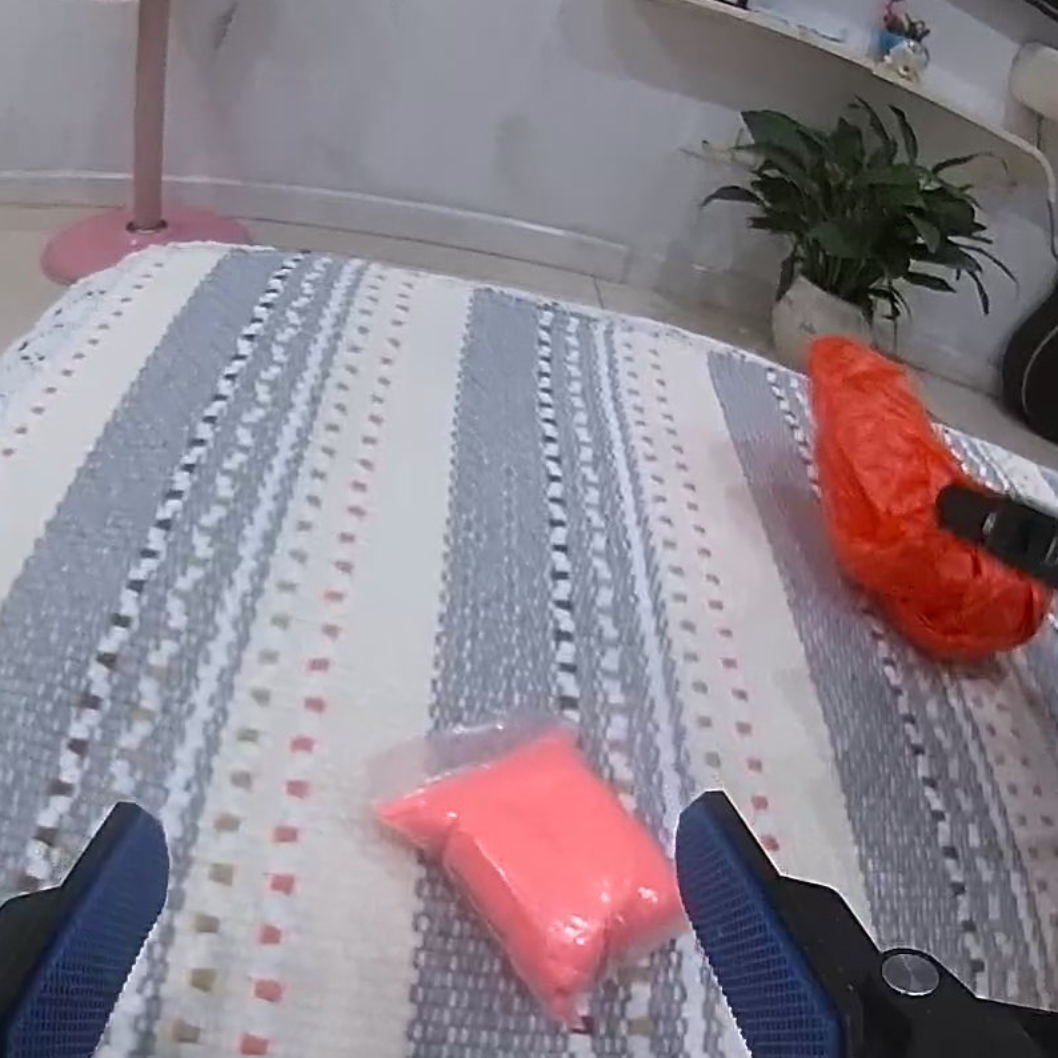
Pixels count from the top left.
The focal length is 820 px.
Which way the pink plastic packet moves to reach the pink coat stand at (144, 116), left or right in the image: left.
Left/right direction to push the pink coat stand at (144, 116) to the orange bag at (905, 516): right.
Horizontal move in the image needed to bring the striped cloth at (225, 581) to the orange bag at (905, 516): right.
